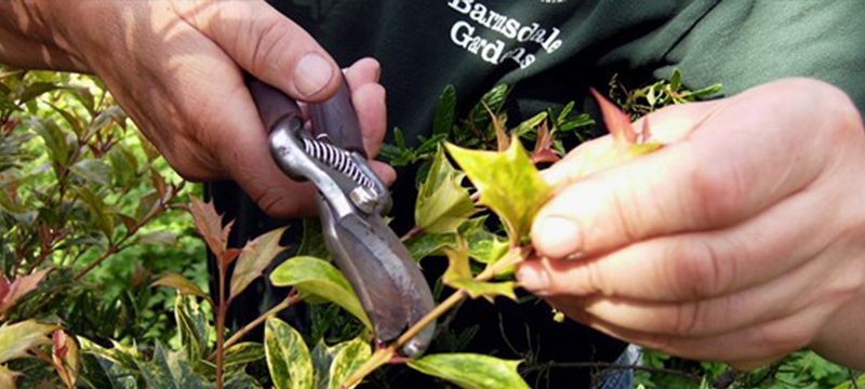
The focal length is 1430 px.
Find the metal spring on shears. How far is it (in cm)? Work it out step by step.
Position in the image: (336, 160)
Edges: (302, 138), (374, 186)
Size in the image = sqrt((374 - 302)^2 + (186 - 138)^2) = 87 px
True size: about 3.2 cm
Depth = focal length * true size / size in the image = 1430 * 3.2 / 87 = 52.6 cm
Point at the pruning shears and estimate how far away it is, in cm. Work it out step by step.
Position in the image: (350, 208)
Edges: (251, 78), (422, 350)
Size in the image = sqrt((422 - 251)^2 + (350 - 78)^2) = 321 px
True size: about 11.6 cm
Depth = focal length * true size / size in the image = 1430 * 11.6 / 321 = 51.7 cm
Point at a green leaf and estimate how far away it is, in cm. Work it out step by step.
Position in the image: (506, 185)
Edges: (450, 144), (533, 218)
Size in the image = sqrt((533 - 450)^2 + (218 - 144)^2) = 111 px
True size: about 3.4 cm
Depth = focal length * true size / size in the image = 1430 * 3.4 / 111 = 43.8 cm
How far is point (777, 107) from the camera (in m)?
0.45
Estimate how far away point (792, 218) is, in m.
0.46
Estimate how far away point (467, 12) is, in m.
0.70
